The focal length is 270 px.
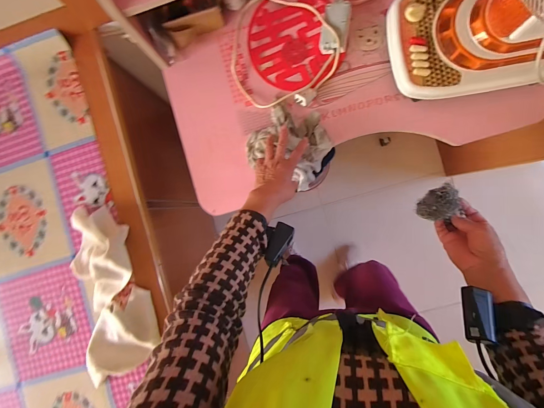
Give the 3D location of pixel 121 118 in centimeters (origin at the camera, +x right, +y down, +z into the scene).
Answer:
(-37.7, -21.3, 67.5)

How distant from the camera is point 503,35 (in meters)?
0.509

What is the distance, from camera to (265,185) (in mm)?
489

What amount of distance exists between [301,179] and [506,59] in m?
0.457

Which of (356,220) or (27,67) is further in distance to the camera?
(356,220)

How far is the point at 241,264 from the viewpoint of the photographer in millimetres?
370

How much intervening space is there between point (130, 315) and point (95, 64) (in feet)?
2.069

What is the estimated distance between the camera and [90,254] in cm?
63.5

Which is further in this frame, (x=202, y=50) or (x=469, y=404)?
(x=202, y=50)

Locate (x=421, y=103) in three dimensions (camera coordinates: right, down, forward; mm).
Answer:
(335, -227, 605)

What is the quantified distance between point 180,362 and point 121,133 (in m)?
0.600

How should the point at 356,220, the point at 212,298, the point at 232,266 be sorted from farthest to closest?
the point at 356,220 > the point at 232,266 > the point at 212,298

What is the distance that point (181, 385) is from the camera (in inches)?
9.32

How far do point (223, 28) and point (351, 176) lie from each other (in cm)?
95.7

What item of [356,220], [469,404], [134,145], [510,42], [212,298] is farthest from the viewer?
[356,220]

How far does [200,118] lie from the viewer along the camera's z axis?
0.635m

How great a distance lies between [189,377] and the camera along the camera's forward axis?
0.244m

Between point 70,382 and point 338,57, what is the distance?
1021 millimetres

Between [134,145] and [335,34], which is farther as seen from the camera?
[134,145]

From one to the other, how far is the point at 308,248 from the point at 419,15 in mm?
978

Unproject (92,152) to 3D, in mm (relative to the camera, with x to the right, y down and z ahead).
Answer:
(-458, -133, 689)

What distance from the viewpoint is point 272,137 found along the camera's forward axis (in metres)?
0.578

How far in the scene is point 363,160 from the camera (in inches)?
54.15
